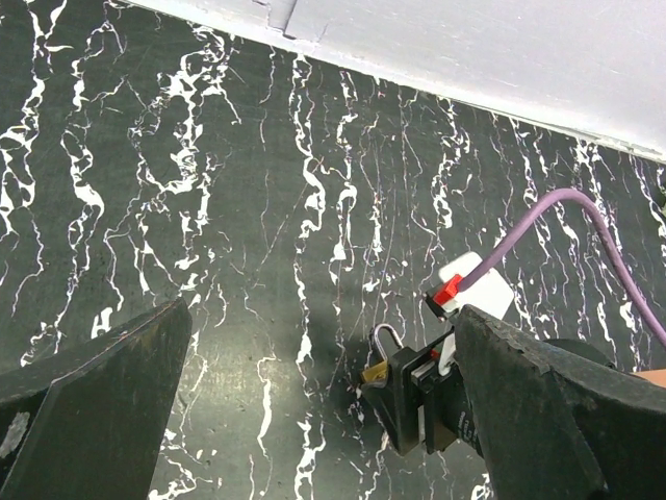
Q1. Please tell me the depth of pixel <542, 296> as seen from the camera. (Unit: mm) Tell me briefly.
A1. Close to 577 mm.

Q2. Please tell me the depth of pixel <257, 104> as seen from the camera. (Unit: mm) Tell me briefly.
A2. Close to 500 mm.

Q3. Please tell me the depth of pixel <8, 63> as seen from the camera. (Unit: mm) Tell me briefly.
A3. Close to 406 mm.

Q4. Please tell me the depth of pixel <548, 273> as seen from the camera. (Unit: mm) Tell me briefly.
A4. Close to 595 mm.

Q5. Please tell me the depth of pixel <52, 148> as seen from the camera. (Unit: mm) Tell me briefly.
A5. Close to 396 mm.

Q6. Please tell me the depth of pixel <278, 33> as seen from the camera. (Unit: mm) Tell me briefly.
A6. Close to 542 mm.

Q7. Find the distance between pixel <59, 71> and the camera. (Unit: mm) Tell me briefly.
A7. Roughly 422 mm from the viewpoint.

